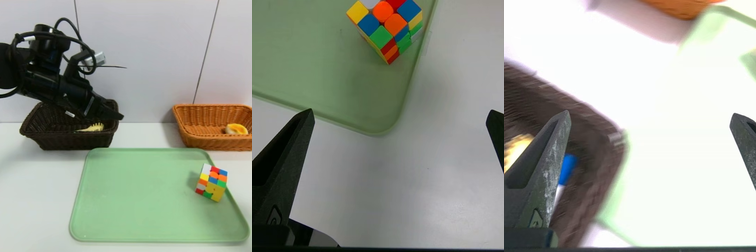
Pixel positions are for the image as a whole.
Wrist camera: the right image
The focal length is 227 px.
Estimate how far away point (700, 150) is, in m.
0.311
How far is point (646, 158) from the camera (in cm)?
30.7
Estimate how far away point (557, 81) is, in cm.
35.0
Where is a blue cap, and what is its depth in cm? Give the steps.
Pixel: (567, 170)
Endpoints: (561, 185), (571, 154)
Apparent size = sqrt((571 - 561)^2 + (185 - 154)^2) = 33 px
Real size: about 4.1 cm
Depth = focal length * real size / apparent size = 227 * 4.1 / 33 = 28.2 cm
